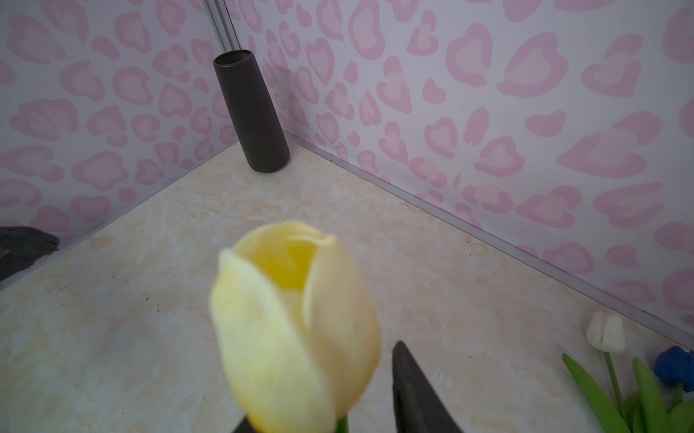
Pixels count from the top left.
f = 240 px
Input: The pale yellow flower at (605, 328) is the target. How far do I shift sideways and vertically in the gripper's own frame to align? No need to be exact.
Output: Right 32 centimeters, down 15 centimeters.
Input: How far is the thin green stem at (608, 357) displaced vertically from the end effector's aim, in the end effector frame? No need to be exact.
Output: Down 18 centimeters.
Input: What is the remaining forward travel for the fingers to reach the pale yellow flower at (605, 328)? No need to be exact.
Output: 14 centimeters.
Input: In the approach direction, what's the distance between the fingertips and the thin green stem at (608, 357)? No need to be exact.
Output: 12 centimeters.
